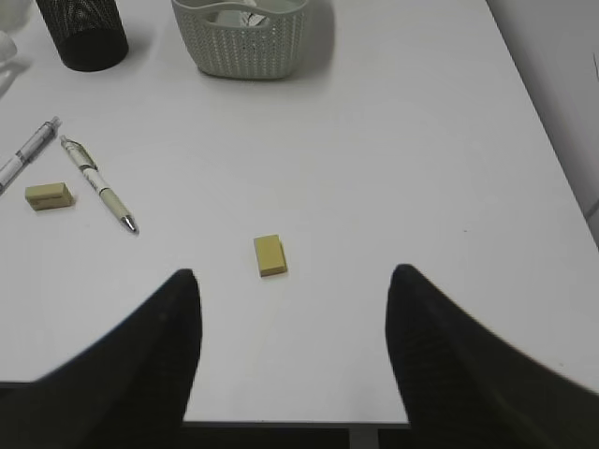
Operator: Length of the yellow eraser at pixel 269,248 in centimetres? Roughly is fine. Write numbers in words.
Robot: three centimetres
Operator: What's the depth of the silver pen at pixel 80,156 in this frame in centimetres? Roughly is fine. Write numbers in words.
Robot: forty-four centimetres
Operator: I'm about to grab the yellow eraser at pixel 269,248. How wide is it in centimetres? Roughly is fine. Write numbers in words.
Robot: two centimetres
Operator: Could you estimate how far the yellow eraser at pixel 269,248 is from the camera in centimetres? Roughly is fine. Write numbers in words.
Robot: thirty-eight centimetres
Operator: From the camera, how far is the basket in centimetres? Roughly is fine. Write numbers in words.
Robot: forty-nine centimetres
